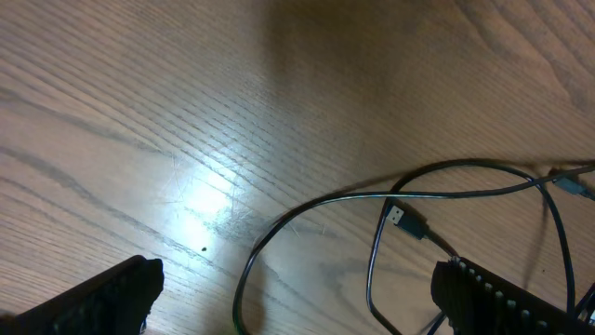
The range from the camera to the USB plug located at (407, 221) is 24.8 centimeters.
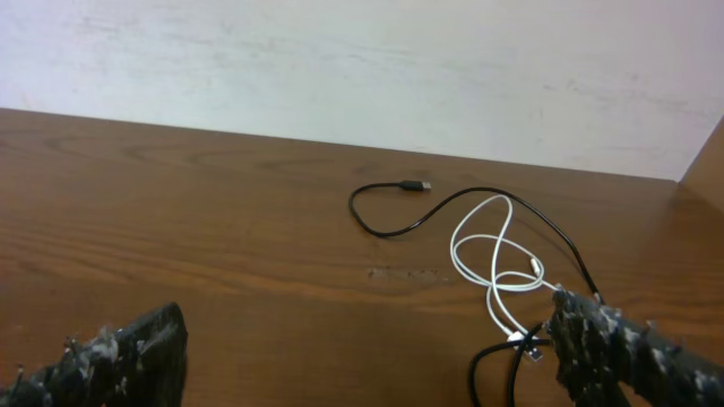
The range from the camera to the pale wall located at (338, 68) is 53.6 centimeters.
